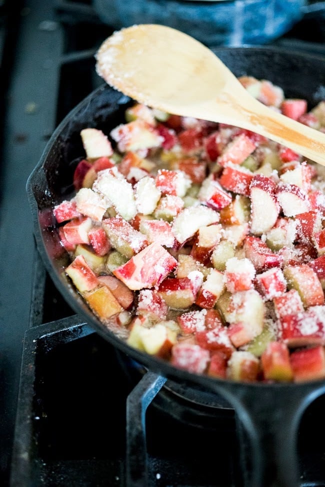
> What's the actual width across the diced rhubarb piece near x=146, y=267? Report lengths in cm.
1.9 centimetres.
